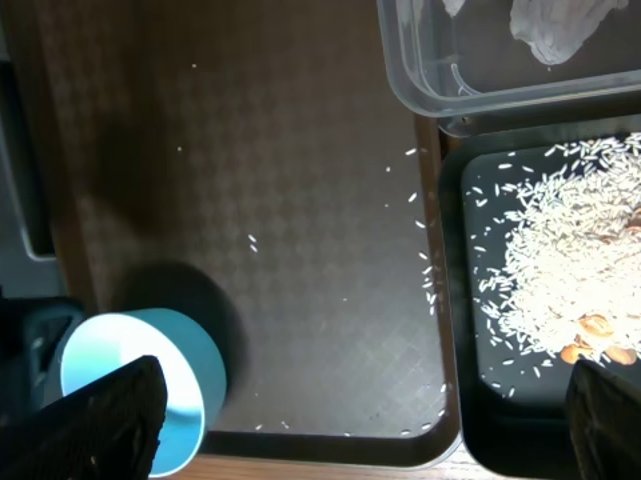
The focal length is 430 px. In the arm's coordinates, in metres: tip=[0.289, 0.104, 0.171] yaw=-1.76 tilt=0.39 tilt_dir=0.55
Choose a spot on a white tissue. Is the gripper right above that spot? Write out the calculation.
White tissue: pixel (558, 27)
Going straight down, the gripper lands at: (440, 256)
Error right in the image ~ 0.057 m
Error up in the image ~ 0.123 m
Image right, in the arm's axes = (cos(yaw), sin(yaw)) = (cos(-1.76), sin(-1.76)) = (-0.188, -0.982)
Image up, in the arm's axes = (-sin(yaw), cos(yaw)) = (0.982, -0.188)
Move = error right * image right + error up * image up = 0.057 * (-0.188, -0.982) + 0.123 * (0.982, -0.188) = (0.110, -0.079) m
New position = tip + move = (0.289, 0.104) + (0.110, -0.079) = (0.399, 0.025) m
Distance to move = sqrt(0.110**2 + (-0.079)**2) = 0.135 m
Lined up (within 0.02 m)? 0.135 >= 0.02, so no
